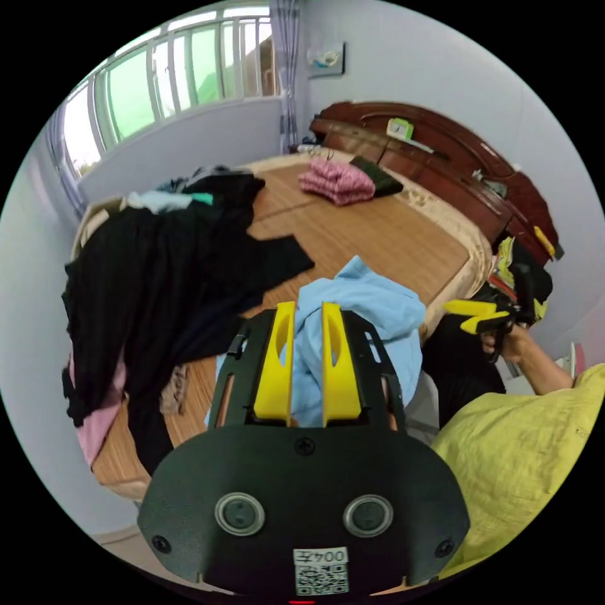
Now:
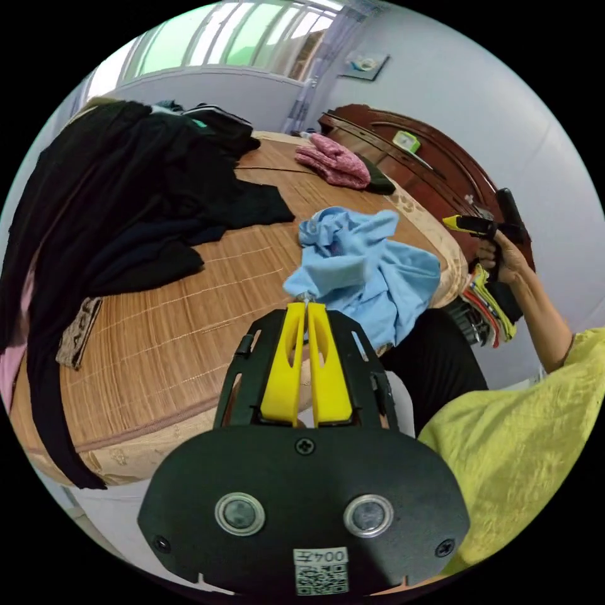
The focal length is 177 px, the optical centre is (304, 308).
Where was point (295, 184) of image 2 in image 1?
[308, 222]
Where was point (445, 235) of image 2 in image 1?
[463, 220]
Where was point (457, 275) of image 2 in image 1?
[481, 262]
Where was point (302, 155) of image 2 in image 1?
[305, 184]
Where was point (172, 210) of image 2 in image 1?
[219, 290]
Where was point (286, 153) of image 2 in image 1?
[291, 182]
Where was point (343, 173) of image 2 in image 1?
[348, 192]
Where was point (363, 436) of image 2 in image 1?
on the gripper
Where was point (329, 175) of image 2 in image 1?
[335, 199]
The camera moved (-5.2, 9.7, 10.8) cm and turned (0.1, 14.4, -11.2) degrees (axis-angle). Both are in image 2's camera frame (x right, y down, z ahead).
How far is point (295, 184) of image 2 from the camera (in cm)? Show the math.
In image 1: (308, 222)
Lens distortion: too large to triangulate
Depth by eye ≈ 56.6 cm
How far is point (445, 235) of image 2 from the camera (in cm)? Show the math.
In image 1: (463, 220)
Lens distortion: too large to triangulate
Depth by eye ≈ 78.1 cm
